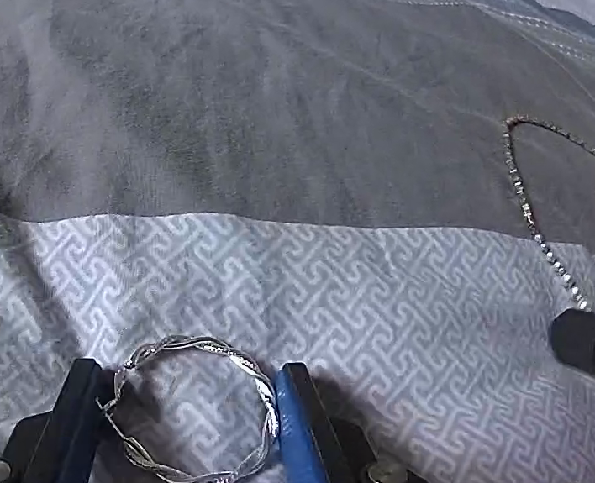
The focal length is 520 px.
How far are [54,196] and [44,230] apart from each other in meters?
0.01

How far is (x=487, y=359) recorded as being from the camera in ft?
0.43

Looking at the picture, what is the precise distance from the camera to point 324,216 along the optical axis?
147mm

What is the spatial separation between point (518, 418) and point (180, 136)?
0.415 ft

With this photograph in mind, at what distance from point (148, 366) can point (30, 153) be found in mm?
76

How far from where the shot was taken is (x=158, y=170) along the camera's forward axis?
0.14m

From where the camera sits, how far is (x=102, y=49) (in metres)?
0.17

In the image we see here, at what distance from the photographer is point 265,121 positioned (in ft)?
0.55

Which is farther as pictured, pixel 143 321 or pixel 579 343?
pixel 579 343

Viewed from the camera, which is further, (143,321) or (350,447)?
(143,321)

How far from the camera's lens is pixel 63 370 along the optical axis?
3.96 inches

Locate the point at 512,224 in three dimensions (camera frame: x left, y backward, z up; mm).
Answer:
(-74, -168, 6)

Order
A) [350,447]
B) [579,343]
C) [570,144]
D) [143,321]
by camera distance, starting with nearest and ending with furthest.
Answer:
1. [350,447]
2. [143,321]
3. [579,343]
4. [570,144]

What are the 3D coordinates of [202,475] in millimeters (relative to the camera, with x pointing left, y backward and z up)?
(17, -95, -47)

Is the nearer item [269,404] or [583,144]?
[269,404]

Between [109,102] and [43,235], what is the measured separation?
58 millimetres

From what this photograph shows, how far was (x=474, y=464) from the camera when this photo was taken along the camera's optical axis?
0.364 feet

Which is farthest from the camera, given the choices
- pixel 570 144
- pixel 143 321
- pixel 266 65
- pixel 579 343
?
pixel 570 144

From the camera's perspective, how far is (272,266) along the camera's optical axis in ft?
0.43

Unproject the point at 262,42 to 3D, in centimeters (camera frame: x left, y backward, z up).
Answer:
(1.2, -19.8, 8.0)

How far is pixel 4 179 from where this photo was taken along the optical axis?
0.418 feet

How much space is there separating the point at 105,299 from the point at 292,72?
116 mm

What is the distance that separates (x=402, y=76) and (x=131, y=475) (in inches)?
7.10
